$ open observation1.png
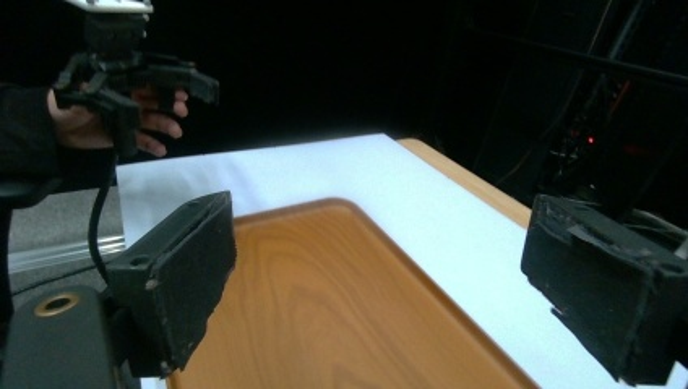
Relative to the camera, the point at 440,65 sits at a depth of 1577 millimeters.
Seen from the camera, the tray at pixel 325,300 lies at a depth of 359 millimeters.
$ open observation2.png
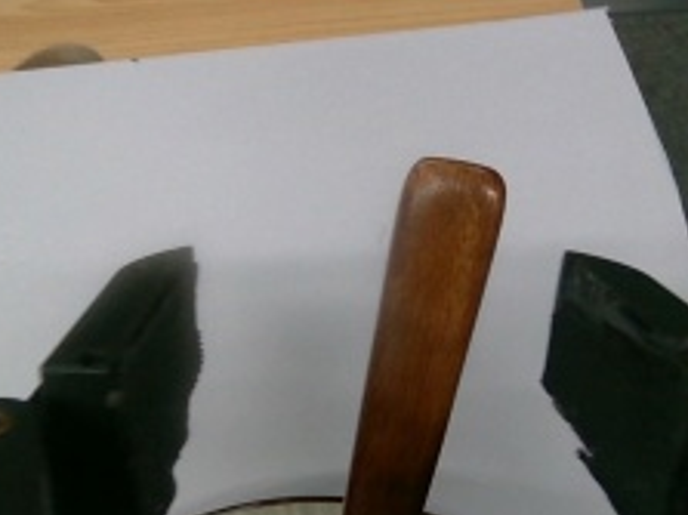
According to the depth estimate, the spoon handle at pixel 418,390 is 88 millimeters from the camera.
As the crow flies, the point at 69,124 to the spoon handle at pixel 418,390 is 236 millimeters.
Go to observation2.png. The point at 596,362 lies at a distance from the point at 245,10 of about 292 millimeters.
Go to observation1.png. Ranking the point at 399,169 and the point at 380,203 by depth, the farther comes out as the point at 399,169.
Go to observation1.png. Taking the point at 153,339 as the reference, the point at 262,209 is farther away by 420 millimeters.
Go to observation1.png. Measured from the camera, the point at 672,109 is 1553 millimeters away.
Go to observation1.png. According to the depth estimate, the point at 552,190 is 1871 millimeters from the camera.
